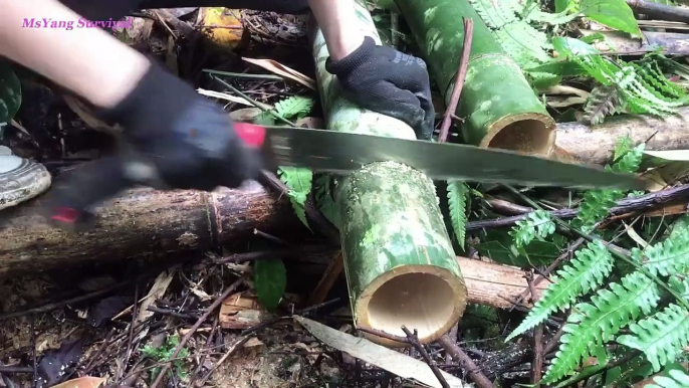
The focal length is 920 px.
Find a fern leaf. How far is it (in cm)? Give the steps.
Position in the image: (602, 321)
Opposite edges: (542, 380), (649, 278)
Span in pixels = sqrt((649 - 542)^2 + (380 - 278)^2) = 148 px
Physical span: about 12.9 cm
Depth = focal length * physical span / span in pixels = 920 * 12.9 / 148 = 80.2 cm
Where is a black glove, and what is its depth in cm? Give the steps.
Position in the image: (183, 135)
Opposite edges: (127, 97), (245, 179)
Span in pixels = sqrt((245 - 127)^2 + (179 - 97)^2) = 144 px
Physical span: about 12.1 cm
Depth = focal length * physical span / span in pixels = 920 * 12.1 / 144 = 77.3 cm
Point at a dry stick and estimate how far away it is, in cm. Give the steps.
Position in the image: (458, 81)
Opposite edges: (442, 142), (472, 20)
Span in pixels = sqrt((472 - 442)^2 + (142 - 20)^2) = 126 px
Physical span: about 13.6 cm
Depth = focal length * physical span / span in pixels = 920 * 13.6 / 126 = 99.3 cm
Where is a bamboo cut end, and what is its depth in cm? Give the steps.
Position in the image: (412, 303)
Opposite edges: (357, 314), (466, 293)
Span in pixels = sqrt((466 - 357)^2 + (314 - 293)^2) = 111 px
Physical span: about 10.0 cm
Depth = focal length * physical span / span in pixels = 920 * 10.0 / 111 = 82.9 cm
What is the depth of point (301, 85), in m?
1.103
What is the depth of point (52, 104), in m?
1.090
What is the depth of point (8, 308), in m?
0.968
